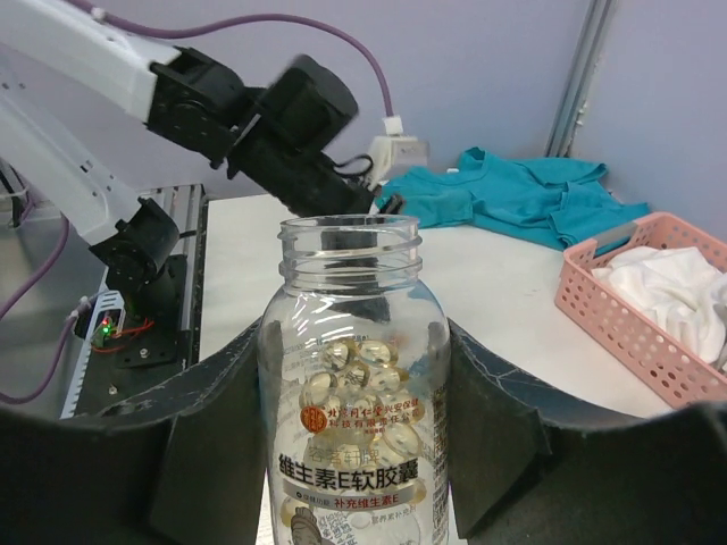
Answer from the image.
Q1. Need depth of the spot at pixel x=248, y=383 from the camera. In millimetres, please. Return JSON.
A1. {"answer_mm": 104}

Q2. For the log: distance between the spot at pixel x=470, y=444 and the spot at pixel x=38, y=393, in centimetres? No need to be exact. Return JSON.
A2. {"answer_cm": 56}

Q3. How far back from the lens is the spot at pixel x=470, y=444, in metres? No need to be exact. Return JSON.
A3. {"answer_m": 0.10}

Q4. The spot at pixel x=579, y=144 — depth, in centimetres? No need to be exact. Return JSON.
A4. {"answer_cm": 89}

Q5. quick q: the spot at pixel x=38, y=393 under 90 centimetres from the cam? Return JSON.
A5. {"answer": true}

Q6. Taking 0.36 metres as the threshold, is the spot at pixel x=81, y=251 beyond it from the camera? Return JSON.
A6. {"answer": true}

